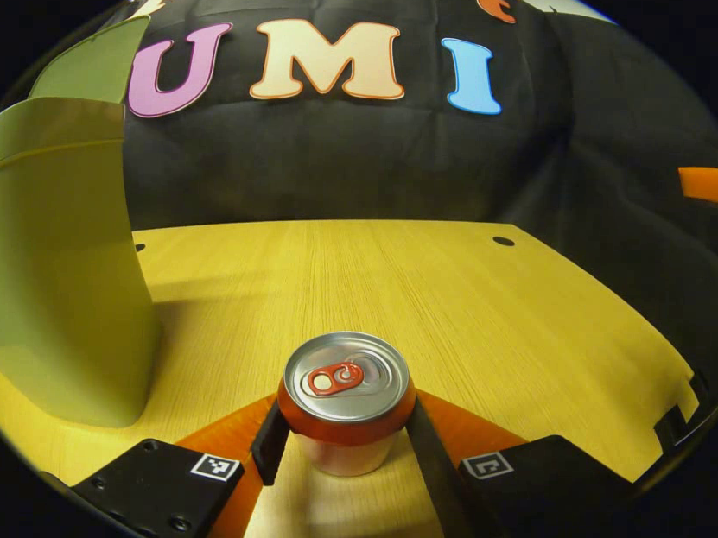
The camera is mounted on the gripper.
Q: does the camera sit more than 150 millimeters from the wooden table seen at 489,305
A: yep
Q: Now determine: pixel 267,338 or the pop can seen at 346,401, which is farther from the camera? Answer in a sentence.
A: Between pixel 267,338 and the pop can seen at 346,401, the more distant from the lens is pixel 267,338.
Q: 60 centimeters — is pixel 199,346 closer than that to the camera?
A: yep
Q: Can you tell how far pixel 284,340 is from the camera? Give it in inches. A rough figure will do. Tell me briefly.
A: Pixel 284,340 is at a depth of 11 inches.
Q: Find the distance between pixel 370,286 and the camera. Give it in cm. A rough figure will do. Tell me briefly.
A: Pixel 370,286 sits 40 centimeters from the camera.
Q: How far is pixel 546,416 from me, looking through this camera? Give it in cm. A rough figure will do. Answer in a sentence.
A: In this image, the depth of pixel 546,416 is roughly 18 centimeters.
